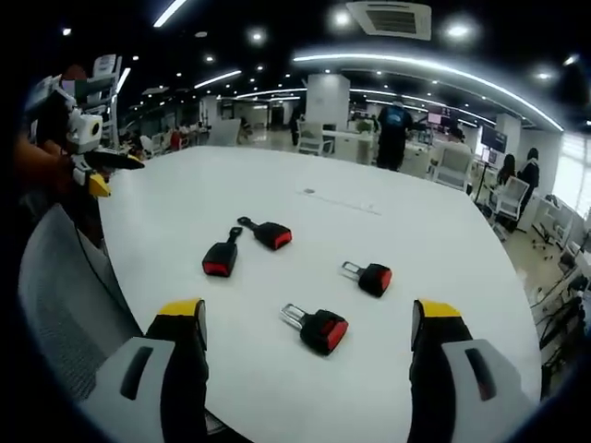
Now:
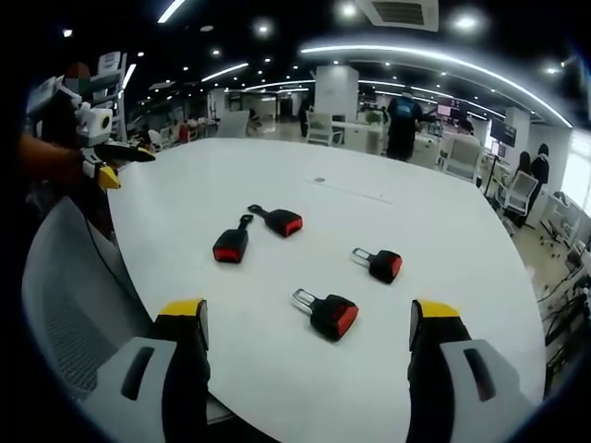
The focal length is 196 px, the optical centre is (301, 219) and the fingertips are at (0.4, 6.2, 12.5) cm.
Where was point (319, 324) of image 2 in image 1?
[309, 338]
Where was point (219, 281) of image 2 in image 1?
[208, 295]
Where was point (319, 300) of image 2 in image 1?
[309, 315]
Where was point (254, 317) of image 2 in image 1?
[244, 331]
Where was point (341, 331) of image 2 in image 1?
[331, 346]
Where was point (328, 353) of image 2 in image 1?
[318, 366]
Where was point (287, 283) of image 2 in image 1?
[277, 297]
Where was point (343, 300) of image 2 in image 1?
[333, 315]
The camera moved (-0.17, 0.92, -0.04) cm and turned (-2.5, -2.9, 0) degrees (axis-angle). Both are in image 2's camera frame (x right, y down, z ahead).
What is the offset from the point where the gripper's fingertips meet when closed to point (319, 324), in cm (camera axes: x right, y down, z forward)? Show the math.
In image 1: (309, 338)
Lens distortion: too large to triangulate
Depth by eye ≈ 21.1 cm
Right of the camera ≈ 2.2 cm
Down from the camera ≈ 12.7 cm
From the fingertips = (right, down, depth) - fingertips = (2.2, 12.7, 21.1) - (0.4, 6.2, 12.5) = (1.8, 6.5, 8.6) cm
If I closed now, would that point be between the fingertips? no
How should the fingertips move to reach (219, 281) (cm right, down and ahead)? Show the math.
In image 1: (208, 295)
Lens distortion: too large to triangulate
Depth by eye ≈ 28.4 cm
Right of the camera ≈ -13.2 cm
Down from the camera ≈ 10.1 cm
From the fingertips = (right, down, depth) - fingertips = (-13.2, 10.1, 28.4) - (0.4, 6.2, 12.5) = (-13.6, 3.9, 15.9) cm
If I closed now, would that point be between the fingertips? no
